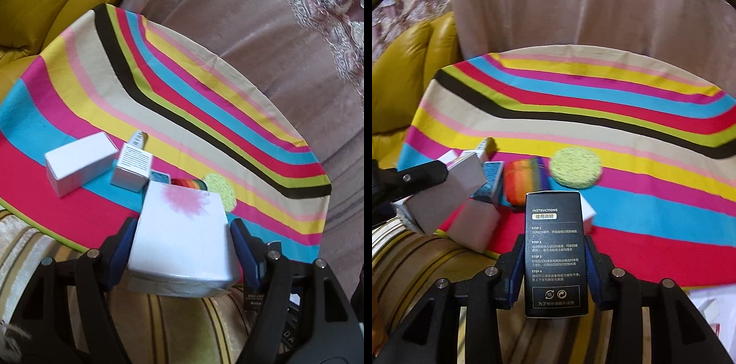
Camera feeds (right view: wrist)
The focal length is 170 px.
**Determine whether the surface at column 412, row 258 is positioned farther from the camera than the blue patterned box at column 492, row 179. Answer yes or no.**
No.

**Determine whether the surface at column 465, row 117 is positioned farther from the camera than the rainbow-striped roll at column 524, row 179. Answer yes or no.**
Yes.

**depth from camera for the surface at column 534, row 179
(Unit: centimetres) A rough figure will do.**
About 21 cm from the camera.

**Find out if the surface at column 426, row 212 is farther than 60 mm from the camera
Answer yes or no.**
Yes.

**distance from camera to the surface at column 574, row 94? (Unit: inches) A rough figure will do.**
18 in or so.

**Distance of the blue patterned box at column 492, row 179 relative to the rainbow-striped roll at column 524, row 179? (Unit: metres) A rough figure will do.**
My estimate is 0.05 m.

